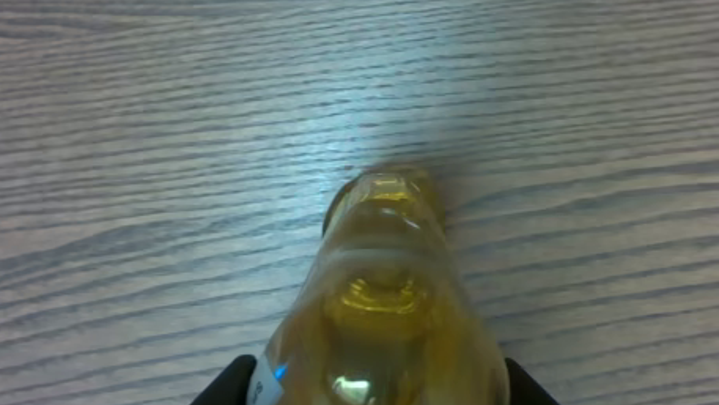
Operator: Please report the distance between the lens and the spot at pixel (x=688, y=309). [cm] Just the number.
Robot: 20.3
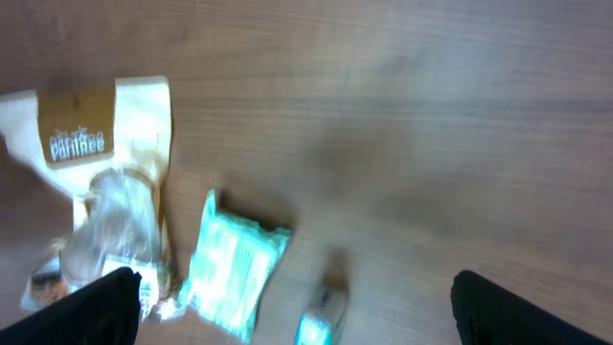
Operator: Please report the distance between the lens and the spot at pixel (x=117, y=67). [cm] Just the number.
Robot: 28.5
